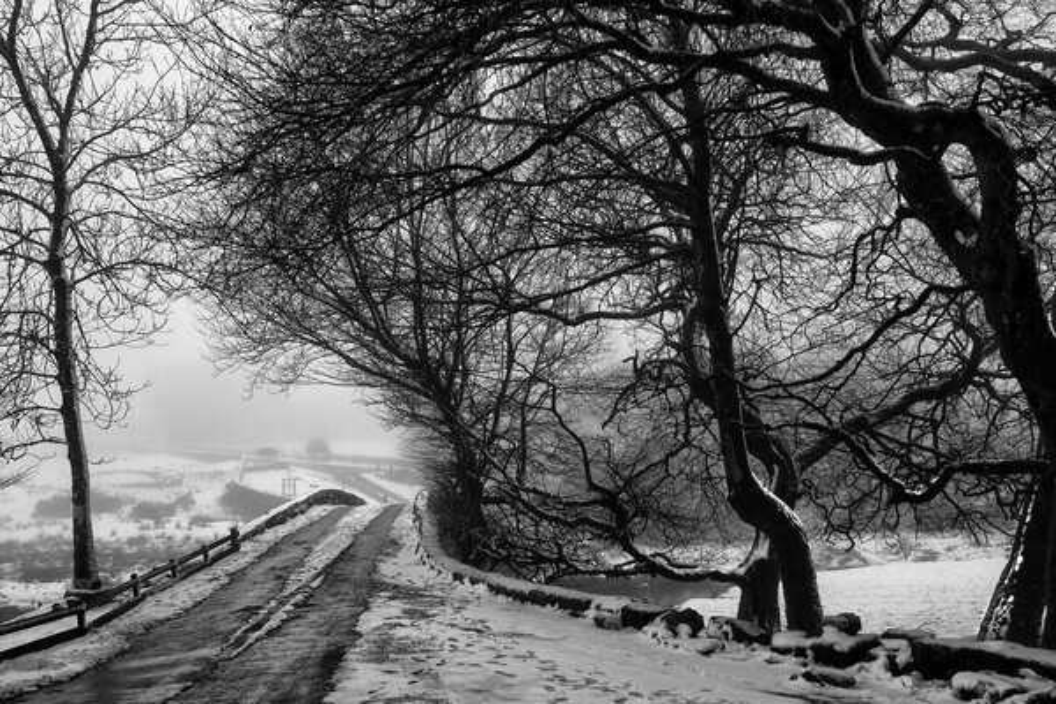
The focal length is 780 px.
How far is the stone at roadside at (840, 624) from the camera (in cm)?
754.7
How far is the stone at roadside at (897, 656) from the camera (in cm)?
625.4
